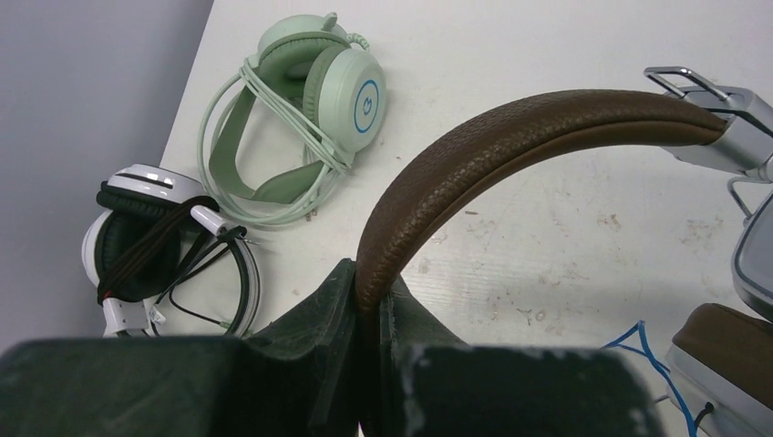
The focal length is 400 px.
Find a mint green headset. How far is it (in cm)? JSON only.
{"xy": [314, 77], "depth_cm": 35.0}
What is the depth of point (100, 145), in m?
0.460
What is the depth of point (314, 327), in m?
0.083
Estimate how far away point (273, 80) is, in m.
0.399
